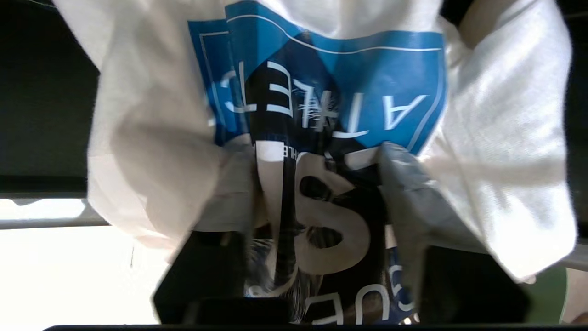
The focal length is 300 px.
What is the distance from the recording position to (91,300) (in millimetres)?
441

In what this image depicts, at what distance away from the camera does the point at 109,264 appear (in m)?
0.444
